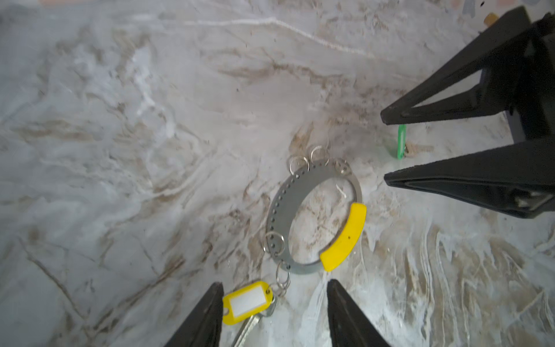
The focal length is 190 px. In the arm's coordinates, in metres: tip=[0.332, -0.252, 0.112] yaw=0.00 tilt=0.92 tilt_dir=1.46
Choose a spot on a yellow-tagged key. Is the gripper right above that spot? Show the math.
Yellow-tagged key: pixel (249, 300)
Spot straight below the gripper: (257, 289)
Error right in the image: about -0.007 m
Error up in the image: about -0.008 m
Image right, in the arm's axes = (cos(yaw), sin(yaw)) = (cos(0.00), sin(0.00)) = (1.000, 0.000)
Image up, in the arm's axes = (-sin(yaw), cos(yaw)) = (0.000, 1.000)
Move = error right * image right + error up * image up = -0.007 * (1.000, 0.000) + (-0.008) * (0.000, 1.000) = (-0.007, -0.008) m
New position = tip + move = (0.332, -0.252) + (-0.007, -0.008) = (0.325, -0.260) m
Length of the move = sqrt((-0.007)^2 + (-0.008)^2) = 0.011 m
Lined up (within 0.02 m)? 0.011 < 0.02, so yes
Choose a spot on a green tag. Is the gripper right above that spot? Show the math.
Green tag: pixel (401, 136)
Spot straight below the gripper: (257, 289)
Error right in the image: about 0.175 m
Error up in the image: about 0.157 m
Image right, in the arm's axes = (cos(yaw), sin(yaw)) = (cos(0.00), sin(0.00)) = (1.000, 0.000)
Image up, in the arm's axes = (-sin(yaw), cos(yaw)) = (0.000, 1.000)
Move = error right * image right + error up * image up = 0.175 * (1.000, 0.000) + 0.157 * (0.000, 1.000) = (0.175, 0.157) m
New position = tip + move = (0.332, -0.252) + (0.175, 0.157) = (0.507, -0.095) m
Length of the move = sqrt(0.175^2 + 0.157^2) = 0.235 m
Lined up (within 0.02 m)? 0.235 >= 0.02, so no
